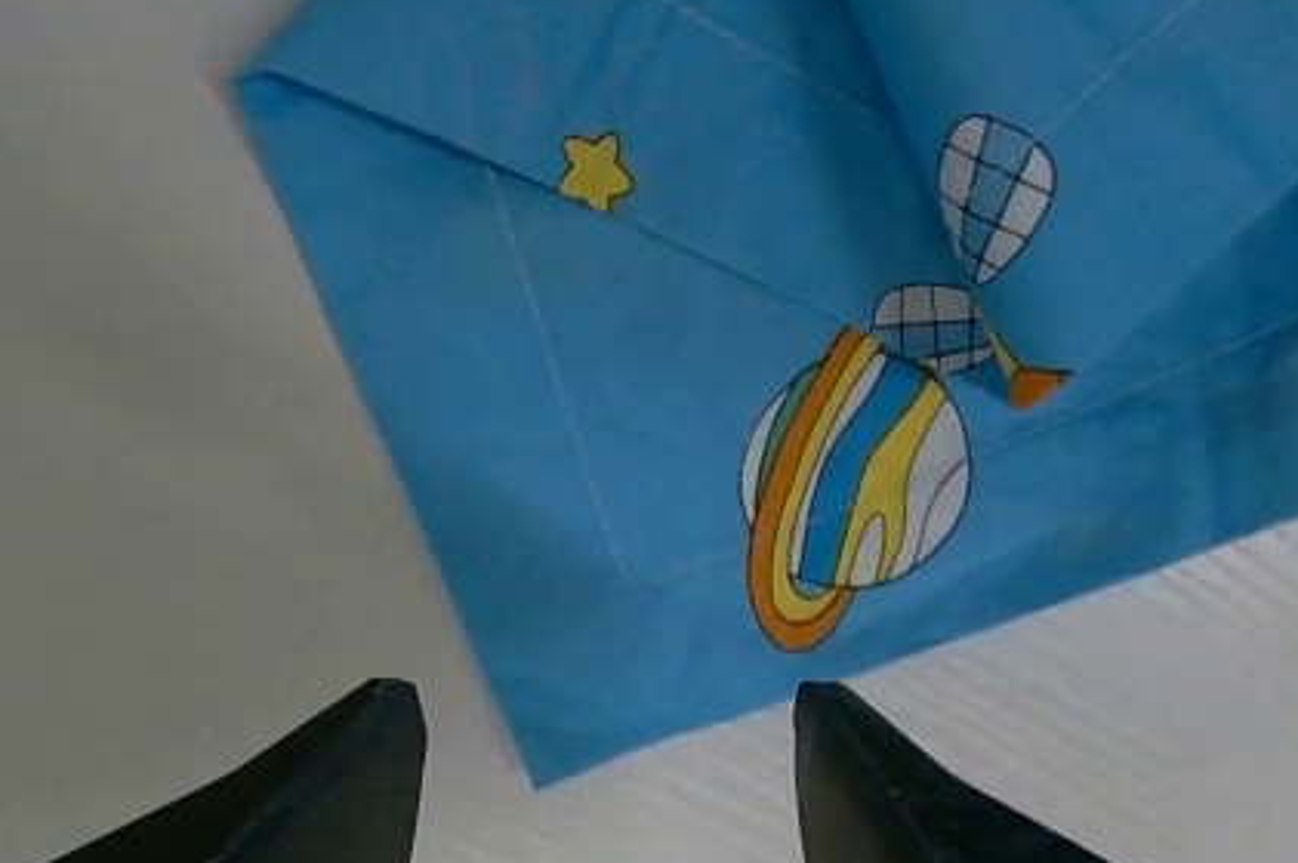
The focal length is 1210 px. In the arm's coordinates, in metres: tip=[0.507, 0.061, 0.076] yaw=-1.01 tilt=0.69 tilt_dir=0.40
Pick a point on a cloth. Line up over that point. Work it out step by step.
Cloth: pixel (861, 238)
Where the gripper would land: (571, 610)
Error right in the image ≈ 0.046 m
Error up in the image ≈ 0.058 m
Image right, in the arm's axes = (cos(yaw), sin(yaw)) = (cos(-1.01), sin(-1.01)) = (0.532, -0.847)
Image up, in the arm's axes = (-sin(yaw), cos(yaw)) = (0.847, 0.532)
Move = error right × image right + error up × image up = 0.046 × (0.532, -0.847) + 0.058 × (0.847, 0.532) = (0.074, -0.008) m
Goal = tip + move = (0.507, 0.061) + (0.074, -0.008) = (0.581, 0.053) m
Distance to move = √(0.074² + (-0.008)²) = 0.074 m
Lined up to begin with (within 0.02 m)? 0.074 ≥ 0.02, so no
